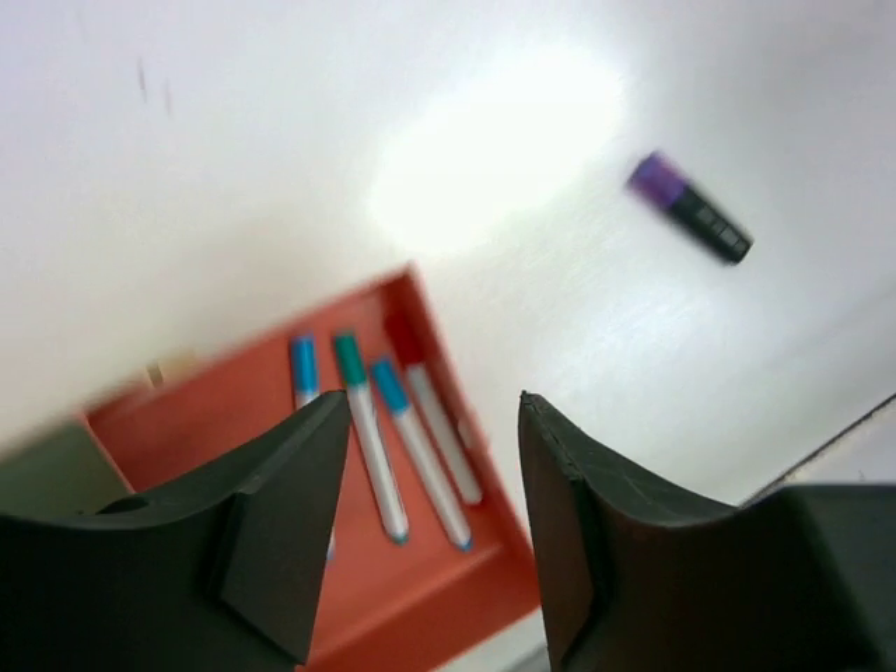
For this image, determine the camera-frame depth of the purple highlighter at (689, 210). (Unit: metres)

0.385

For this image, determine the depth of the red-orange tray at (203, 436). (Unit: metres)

0.279

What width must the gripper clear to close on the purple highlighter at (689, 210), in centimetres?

2.9

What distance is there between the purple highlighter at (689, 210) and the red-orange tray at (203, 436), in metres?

0.342

